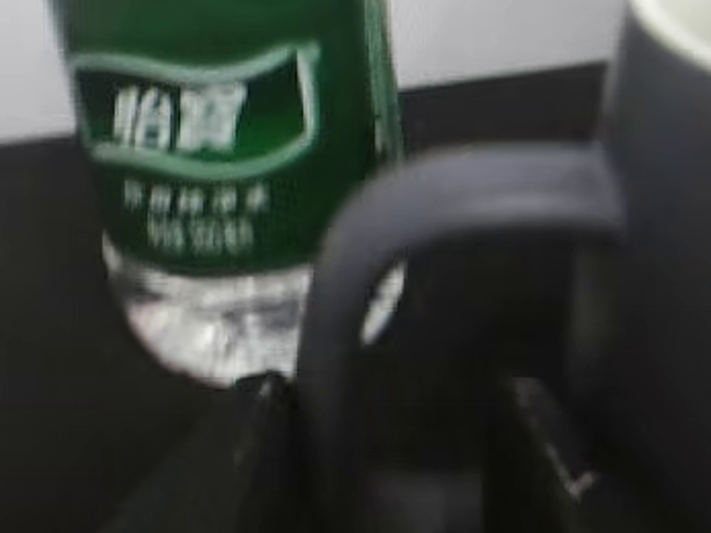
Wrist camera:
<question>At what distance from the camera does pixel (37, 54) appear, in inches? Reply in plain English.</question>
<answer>From where the picture was taken, pixel (37, 54) is about 11 inches away.</answer>
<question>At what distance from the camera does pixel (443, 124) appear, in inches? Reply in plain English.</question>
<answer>From where the picture was taken, pixel (443, 124) is about 11 inches away.</answer>
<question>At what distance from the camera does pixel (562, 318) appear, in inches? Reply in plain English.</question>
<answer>From where the picture was taken, pixel (562, 318) is about 8 inches away.</answer>
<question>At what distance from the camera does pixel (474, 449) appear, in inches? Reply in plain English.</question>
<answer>From where the picture was taken, pixel (474, 449) is about 7 inches away.</answer>
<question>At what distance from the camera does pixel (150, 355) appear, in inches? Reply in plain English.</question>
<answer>From where the picture was taken, pixel (150, 355) is about 8 inches away.</answer>
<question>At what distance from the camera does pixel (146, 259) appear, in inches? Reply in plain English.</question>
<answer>From where the picture was taken, pixel (146, 259) is about 7 inches away.</answer>
